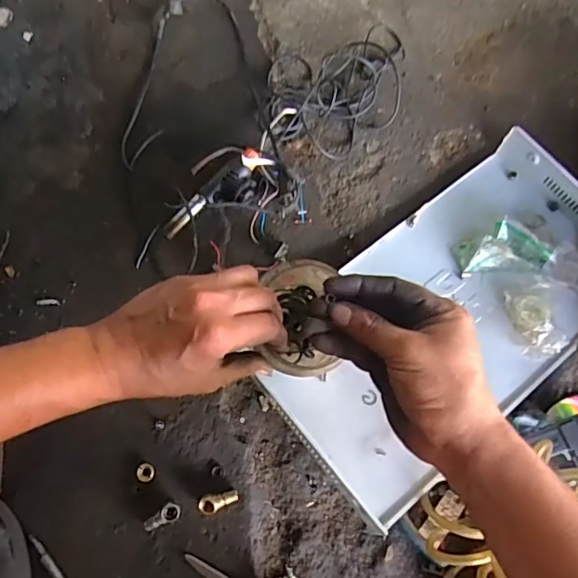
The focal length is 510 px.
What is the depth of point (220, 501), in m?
0.539
